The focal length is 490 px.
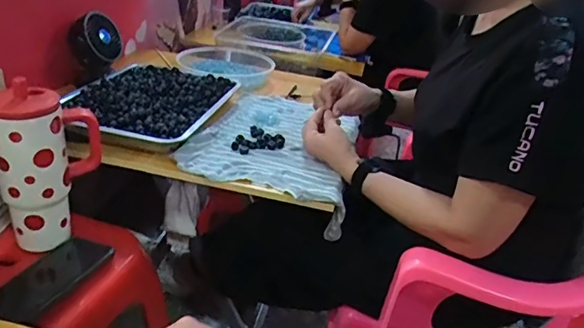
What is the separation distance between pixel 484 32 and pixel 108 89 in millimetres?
684

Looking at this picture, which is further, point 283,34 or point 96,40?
point 283,34

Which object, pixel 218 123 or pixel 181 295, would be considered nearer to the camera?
pixel 218 123

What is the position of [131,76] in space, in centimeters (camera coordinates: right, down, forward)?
(-33.7, -18.5, 103.5)

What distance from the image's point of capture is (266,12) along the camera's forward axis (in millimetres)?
1998

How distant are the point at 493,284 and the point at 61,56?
3.057 ft

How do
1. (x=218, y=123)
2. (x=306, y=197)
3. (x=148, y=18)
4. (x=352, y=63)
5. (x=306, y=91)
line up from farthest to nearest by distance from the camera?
1. (x=352, y=63)
2. (x=148, y=18)
3. (x=306, y=91)
4. (x=218, y=123)
5. (x=306, y=197)

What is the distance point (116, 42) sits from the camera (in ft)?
3.652

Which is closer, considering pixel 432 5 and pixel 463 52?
pixel 463 52

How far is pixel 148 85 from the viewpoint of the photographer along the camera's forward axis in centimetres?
99.9

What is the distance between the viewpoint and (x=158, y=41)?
1.473m

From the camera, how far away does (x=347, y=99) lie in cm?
93.3

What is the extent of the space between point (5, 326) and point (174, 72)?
693 mm

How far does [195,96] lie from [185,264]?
46.5cm

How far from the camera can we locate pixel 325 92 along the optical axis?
96.9cm

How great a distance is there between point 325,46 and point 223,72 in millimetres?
659

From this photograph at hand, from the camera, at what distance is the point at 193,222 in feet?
3.354

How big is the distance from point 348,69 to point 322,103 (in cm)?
66.9

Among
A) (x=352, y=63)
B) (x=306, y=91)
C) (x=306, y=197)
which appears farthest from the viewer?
(x=352, y=63)

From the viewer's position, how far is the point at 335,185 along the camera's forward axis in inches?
33.56

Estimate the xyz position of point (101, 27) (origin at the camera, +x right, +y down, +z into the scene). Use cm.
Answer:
(-41.4, -29.5, 106.9)

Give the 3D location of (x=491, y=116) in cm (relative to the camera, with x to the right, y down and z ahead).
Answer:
(29.5, -7.1, 72.9)

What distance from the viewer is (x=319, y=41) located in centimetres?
177.4
